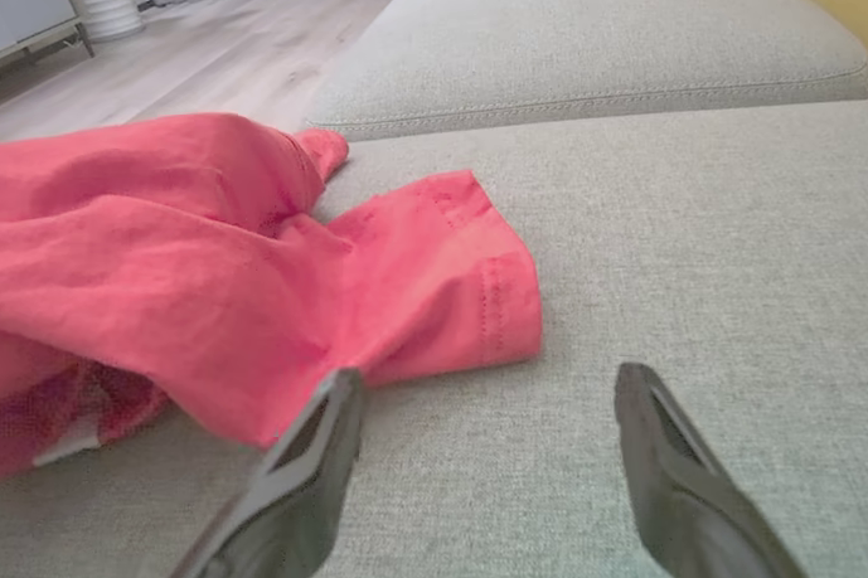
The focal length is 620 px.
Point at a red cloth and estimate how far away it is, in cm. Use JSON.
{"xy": [102, 262], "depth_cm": 16.4}
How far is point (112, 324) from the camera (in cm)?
15.4
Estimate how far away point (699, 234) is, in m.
0.249
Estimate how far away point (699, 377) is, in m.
0.191
